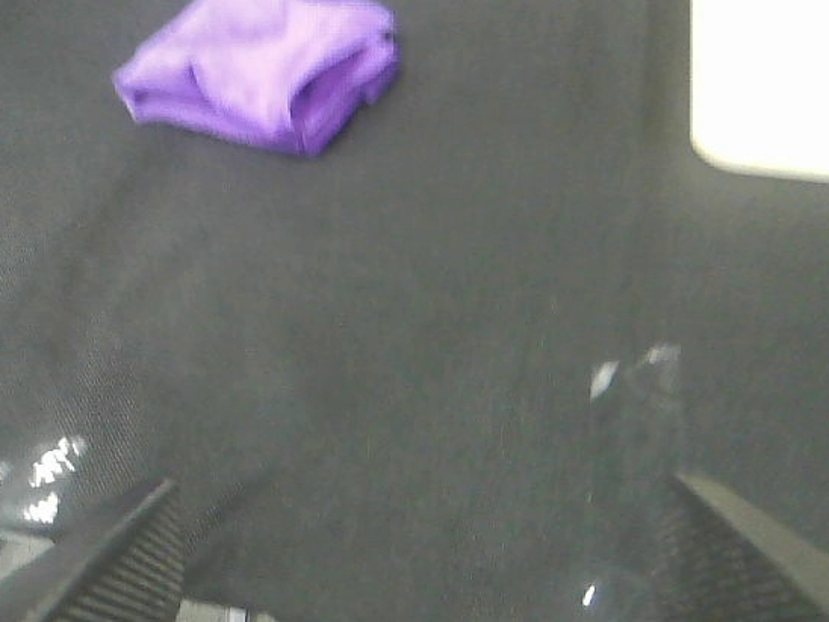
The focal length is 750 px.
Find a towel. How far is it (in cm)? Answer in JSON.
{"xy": [265, 67], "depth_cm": 51.2}
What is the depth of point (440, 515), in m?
0.36
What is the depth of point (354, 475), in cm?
37.4
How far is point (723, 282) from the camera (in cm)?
43.6
